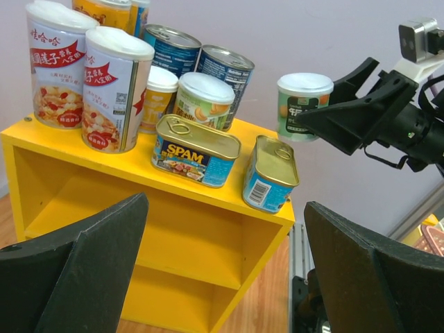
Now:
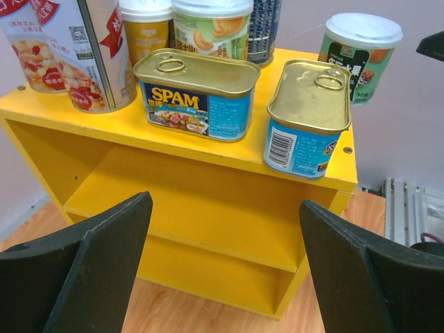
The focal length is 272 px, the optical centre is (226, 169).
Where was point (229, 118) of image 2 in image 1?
[221, 172]
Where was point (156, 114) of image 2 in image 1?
[164, 161]
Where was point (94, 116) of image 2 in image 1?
[105, 155]
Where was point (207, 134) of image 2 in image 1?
[200, 180]
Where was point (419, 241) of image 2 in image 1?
[311, 269]
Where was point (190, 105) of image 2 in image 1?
[195, 160]
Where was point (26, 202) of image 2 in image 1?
out of view
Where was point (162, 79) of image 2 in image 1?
[178, 139]
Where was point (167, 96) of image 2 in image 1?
[179, 151]
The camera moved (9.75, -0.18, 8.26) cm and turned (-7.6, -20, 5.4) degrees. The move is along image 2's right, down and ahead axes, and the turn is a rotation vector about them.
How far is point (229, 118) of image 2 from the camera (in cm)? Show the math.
Same point in image 1: (221, 172)
Lens distortion: small
Without the rotation = (221, 172) rotated by (7.6, 20, -5.4) degrees = (318, 130)
Disparity in x = 318 - 229 = 89 px
Pixels from centre = 318 - 226 = 92 px
Depth = (focal length · move right - pixels from centre · move ahead) / disparity = (272 · 9.75 - 92 · 8.26) / 89 = (2652 - 759.92) / 89 = 1892.08 / 89 = 21.3 cm
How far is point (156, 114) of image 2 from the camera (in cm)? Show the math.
Same point in image 1: (164, 161)
Lens distortion: small
Without the rotation = (164, 161) rotated by (7.6, 20, -5.4) degrees = (258, 126)
Disparity in x = 258 - 156 = 102 px
Pixels from centre = 258 - 226 = 32 px
Depth = (focal length · move right - pixels from centre · move ahead) / disparity = (272 · 9.75 - 32 · 8.26) / 102 = (2652 - 264.32) / 102 = 2387.68 / 102 = 23.4 cm
